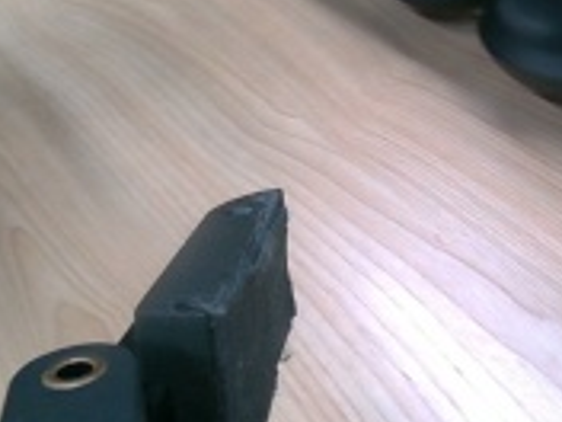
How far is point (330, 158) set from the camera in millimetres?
308

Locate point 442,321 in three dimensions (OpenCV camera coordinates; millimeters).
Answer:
(57, 39, 240)

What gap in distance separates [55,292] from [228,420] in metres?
0.254

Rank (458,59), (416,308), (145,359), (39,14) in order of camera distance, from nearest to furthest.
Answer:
(145,359), (416,308), (458,59), (39,14)

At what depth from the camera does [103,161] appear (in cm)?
35.8

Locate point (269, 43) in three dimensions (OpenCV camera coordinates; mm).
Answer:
(-5, -90, 377)

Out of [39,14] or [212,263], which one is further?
[39,14]

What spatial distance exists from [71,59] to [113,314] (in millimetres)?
192

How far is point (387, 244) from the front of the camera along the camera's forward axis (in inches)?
10.58

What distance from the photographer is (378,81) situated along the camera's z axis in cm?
33.0

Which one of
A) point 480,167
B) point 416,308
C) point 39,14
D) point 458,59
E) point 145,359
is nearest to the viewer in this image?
point 145,359

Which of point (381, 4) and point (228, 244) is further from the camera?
point (381, 4)

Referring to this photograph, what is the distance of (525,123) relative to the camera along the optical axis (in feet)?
0.929

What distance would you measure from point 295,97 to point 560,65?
135 mm

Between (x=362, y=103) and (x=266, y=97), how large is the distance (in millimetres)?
52

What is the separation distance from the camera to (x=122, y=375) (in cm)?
6.9

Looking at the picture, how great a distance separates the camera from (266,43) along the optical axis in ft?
1.241

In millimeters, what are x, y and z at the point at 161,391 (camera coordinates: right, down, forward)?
(-12, 18, 73)

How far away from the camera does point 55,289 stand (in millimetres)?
314

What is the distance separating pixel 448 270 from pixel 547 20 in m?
0.106

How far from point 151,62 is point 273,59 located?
0.074m

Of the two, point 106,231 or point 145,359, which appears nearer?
point 145,359

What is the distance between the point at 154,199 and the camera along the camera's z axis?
12.92 inches
